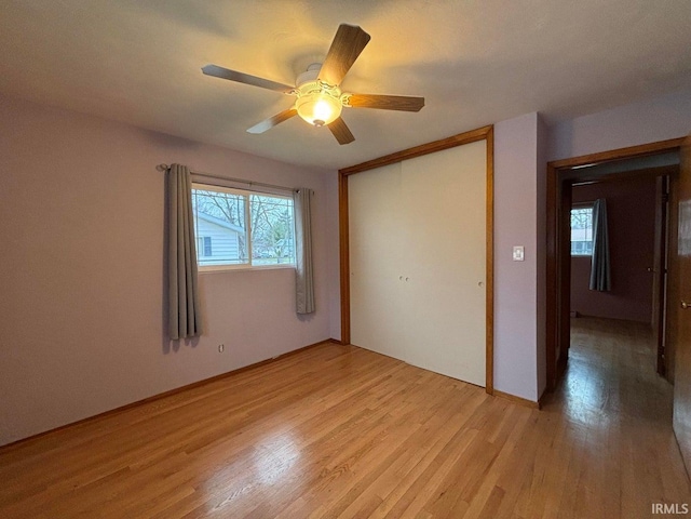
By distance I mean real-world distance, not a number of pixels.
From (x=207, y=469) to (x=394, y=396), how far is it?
5.05ft

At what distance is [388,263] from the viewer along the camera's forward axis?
3.53 metres

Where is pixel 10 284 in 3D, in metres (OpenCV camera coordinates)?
(-2.30, 0.17, 1.99)

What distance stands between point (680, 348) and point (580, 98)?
179 centimetres

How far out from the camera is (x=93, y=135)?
229cm

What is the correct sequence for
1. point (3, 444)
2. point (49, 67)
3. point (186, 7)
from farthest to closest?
1. point (3, 444)
2. point (49, 67)
3. point (186, 7)

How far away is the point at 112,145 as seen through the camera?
93.7 inches

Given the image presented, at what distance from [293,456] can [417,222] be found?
7.89 ft

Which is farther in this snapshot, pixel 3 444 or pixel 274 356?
pixel 274 356

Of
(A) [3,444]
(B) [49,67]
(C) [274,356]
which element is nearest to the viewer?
(B) [49,67]

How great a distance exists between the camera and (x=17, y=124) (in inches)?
78.7

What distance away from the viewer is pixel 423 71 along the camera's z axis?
1.73 m

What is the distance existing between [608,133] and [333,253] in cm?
304

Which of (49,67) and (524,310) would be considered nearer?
(49,67)

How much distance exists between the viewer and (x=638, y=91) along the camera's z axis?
1.98 m

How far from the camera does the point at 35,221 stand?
6.79 ft

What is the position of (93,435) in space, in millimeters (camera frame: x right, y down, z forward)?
(-1856, 1292, 2129)

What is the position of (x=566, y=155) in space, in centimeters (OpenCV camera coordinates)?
(189, -89, 247)

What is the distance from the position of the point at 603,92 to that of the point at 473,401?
8.24 feet

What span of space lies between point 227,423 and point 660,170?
4.70 metres

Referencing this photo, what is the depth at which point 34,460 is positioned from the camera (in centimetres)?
187

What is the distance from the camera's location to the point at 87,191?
2.28m

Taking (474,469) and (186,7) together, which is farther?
(474,469)
